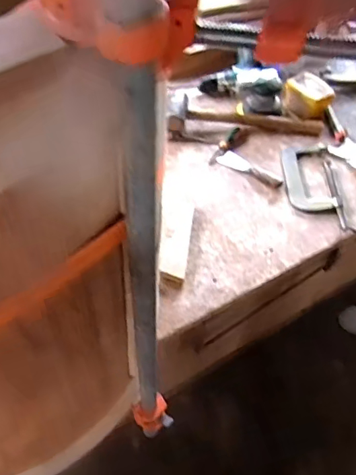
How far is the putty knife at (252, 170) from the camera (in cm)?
103.1
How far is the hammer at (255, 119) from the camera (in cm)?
110.1
